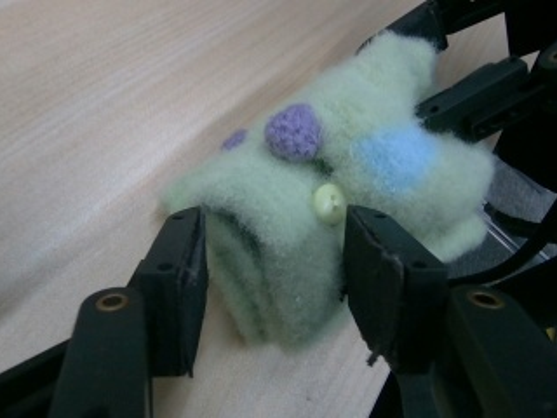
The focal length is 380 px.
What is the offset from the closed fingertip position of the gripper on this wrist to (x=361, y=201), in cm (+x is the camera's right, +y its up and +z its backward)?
(2.5, 1.0, -0.5)

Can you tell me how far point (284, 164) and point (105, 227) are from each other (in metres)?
0.060

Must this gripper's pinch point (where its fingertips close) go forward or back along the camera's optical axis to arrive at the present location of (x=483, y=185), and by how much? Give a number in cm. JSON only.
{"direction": "forward", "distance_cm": 2.2}

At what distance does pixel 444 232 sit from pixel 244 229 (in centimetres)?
6.2

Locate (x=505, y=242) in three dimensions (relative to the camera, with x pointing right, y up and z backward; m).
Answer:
(0.726, -0.109, -1.272)

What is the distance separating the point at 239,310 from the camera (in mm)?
117

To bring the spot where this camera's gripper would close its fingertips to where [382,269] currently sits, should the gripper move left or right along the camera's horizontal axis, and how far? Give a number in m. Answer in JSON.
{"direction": "right", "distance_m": 0.021}

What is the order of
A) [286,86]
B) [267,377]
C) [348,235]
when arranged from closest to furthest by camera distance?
[348,235] → [267,377] → [286,86]

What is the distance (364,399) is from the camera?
0.129 m

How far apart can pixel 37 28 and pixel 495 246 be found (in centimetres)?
136.8

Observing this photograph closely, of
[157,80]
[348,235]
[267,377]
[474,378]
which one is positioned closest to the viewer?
[474,378]

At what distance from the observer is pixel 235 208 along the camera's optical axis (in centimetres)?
11.0

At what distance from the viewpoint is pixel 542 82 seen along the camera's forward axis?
128 millimetres

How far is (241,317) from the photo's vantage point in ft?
0.385

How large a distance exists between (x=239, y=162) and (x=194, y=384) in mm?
67

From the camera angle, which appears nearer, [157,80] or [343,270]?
[343,270]

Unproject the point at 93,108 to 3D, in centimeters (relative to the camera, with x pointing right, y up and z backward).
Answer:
(-6.5, 3.5, -12.7)

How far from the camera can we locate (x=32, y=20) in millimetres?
130

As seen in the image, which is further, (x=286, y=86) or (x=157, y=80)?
(x=286, y=86)

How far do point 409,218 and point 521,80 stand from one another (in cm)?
5.9

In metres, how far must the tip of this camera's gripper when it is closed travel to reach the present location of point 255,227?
0.009

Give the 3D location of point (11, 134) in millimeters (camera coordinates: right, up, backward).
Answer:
(-84, 23, -112)

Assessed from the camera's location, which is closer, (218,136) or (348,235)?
(348,235)

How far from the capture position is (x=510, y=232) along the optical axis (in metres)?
1.282

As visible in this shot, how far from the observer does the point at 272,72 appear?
0.171 m

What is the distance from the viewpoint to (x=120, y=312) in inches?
2.43
